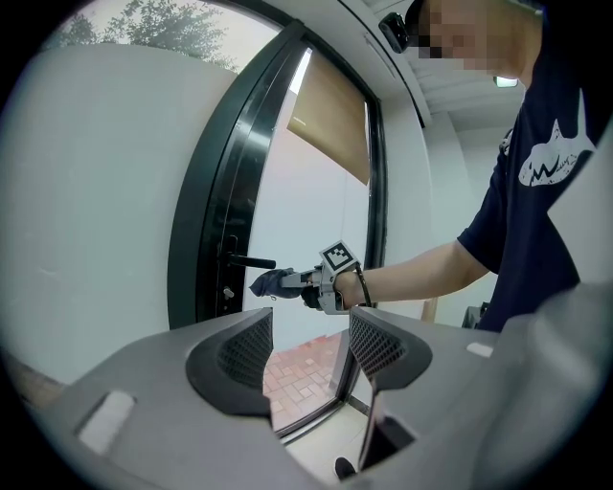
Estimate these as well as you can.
Question: Which has the lower depth value, the surface at (277, 266) or the surface at (234, 227)?
Answer: The surface at (234, 227).

Question: Depth to the surface at (288, 366), please.
Answer: About 55.3cm.

Question: How far into the scene is the surface at (367, 134), counting from the camera?
Answer: About 85.4cm.

Question: camera to the surface at (276, 237) distance pls
Answer: About 45.5cm.

Question: depth from camera for the surface at (248, 231)
Answer: About 37.9cm.

